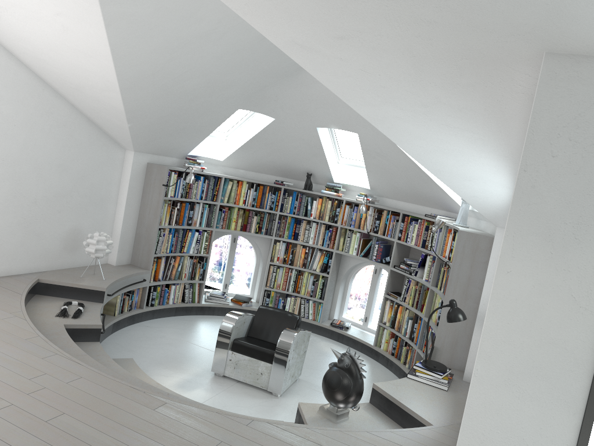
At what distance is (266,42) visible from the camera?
4.87m

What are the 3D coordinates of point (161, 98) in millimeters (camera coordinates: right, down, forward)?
(-1389, -1118, 5273)

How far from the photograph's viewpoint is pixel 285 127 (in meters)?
6.79

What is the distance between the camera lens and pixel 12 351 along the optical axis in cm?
366

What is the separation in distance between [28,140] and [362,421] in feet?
13.7

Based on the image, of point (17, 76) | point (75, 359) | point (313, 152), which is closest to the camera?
point (75, 359)

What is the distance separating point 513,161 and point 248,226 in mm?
4651

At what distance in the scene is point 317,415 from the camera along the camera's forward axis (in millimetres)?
3956

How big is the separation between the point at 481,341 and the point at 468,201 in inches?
78.5

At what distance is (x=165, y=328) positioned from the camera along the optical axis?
21.8 feet

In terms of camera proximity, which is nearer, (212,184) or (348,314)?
(212,184)

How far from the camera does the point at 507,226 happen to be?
8.54 feet

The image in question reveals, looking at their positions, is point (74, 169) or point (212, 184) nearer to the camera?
point (74, 169)

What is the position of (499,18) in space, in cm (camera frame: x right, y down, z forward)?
(96, -90, 245)

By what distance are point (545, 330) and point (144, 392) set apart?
8.20ft

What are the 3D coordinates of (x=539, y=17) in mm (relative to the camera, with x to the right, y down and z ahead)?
(1111, -873, 2359)

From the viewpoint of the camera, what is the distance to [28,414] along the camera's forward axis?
9.61 feet

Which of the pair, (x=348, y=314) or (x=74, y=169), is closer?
(x=74, y=169)

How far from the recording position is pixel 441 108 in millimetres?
3291

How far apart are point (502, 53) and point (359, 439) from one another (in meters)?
2.50

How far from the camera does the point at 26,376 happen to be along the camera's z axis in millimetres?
3346

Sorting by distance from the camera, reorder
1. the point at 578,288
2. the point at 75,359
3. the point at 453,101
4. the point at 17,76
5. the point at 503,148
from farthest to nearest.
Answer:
the point at 17,76
the point at 75,359
the point at 503,148
the point at 453,101
the point at 578,288

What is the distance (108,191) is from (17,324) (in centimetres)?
249
